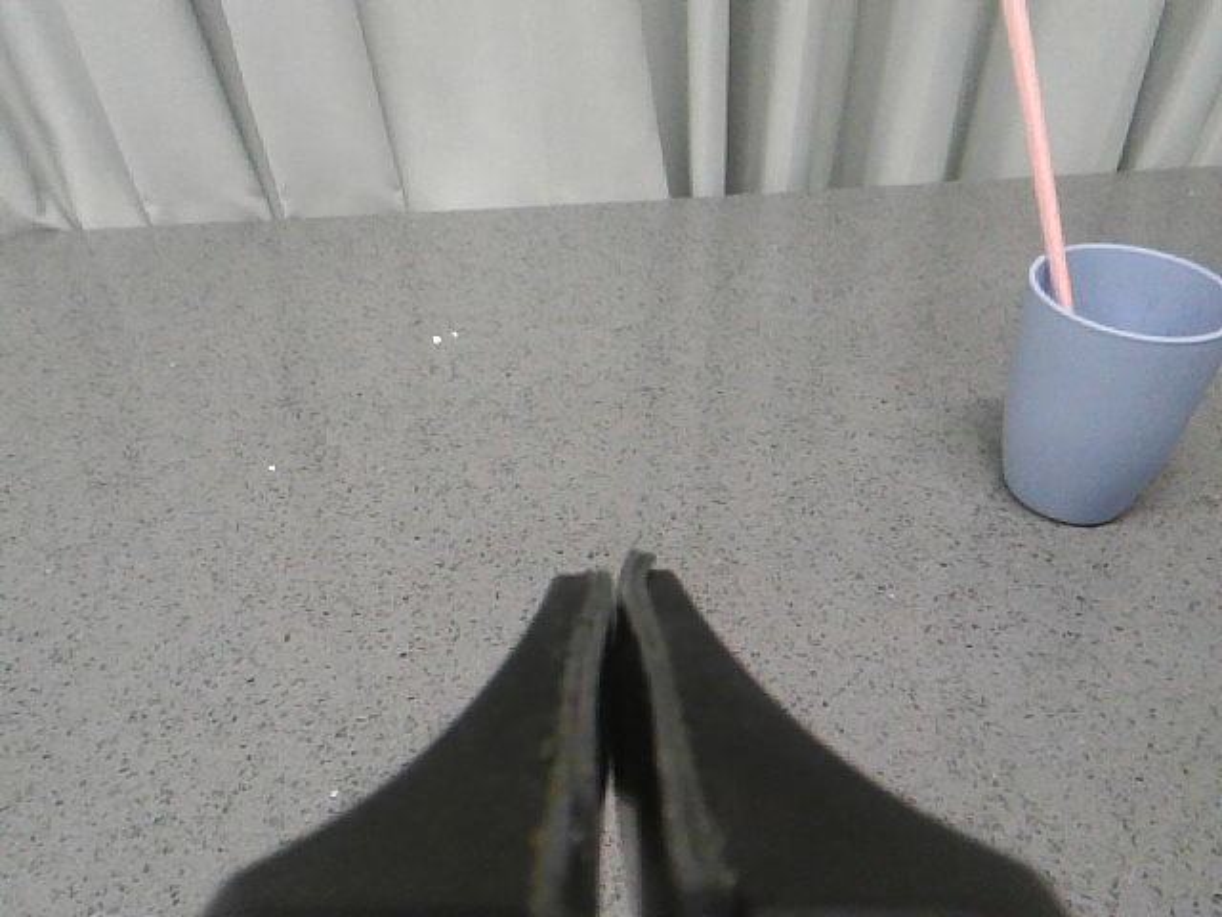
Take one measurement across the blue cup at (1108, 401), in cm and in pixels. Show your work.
Real size ≈ 12.0 cm
Edge pixels: (1085, 524), (1138, 248)
Apparent size = sqrt((1138 - 1085)^2 + (524 - 248)^2) = 281 px
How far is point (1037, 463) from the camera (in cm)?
40.8
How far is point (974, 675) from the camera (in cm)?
35.5
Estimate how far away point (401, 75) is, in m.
0.65
